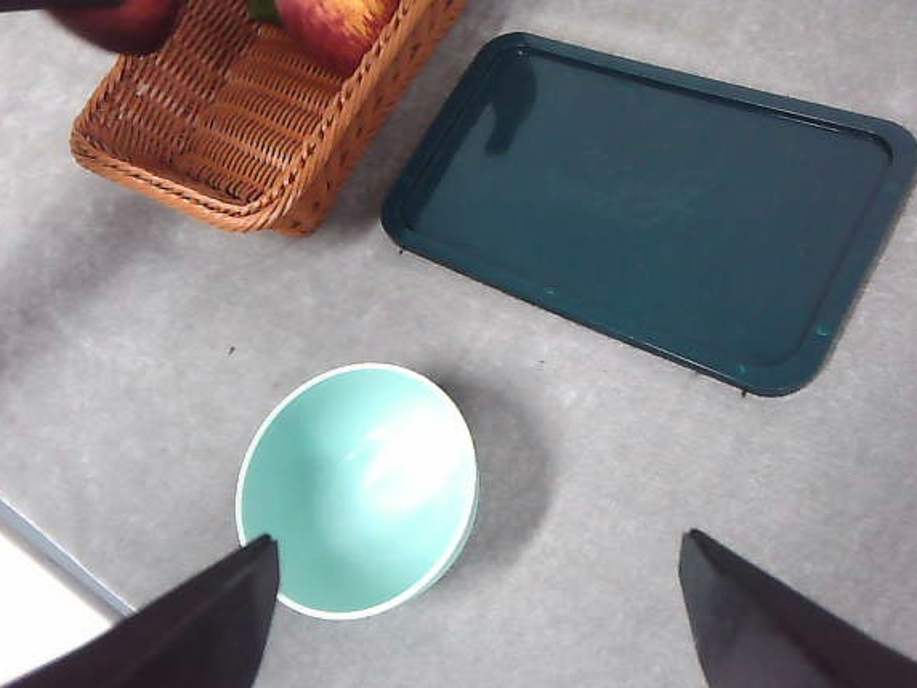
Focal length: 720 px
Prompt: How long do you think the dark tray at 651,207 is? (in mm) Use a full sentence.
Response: The longest measurement of the dark tray at 651,207 is around 271 millimeters.

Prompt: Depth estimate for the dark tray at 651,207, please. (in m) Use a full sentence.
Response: In camera coordinates, the dark tray at 651,207 has a depth of 0.401 meters.

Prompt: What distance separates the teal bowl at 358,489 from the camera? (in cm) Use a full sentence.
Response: The teal bowl at 358,489 is at a depth of 39.1 centimeters.

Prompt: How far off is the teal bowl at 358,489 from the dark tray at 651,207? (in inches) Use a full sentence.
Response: The distance separating the dark tray at 651,207 and the teal bowl at 358,489 is roughly 8.8 inches.

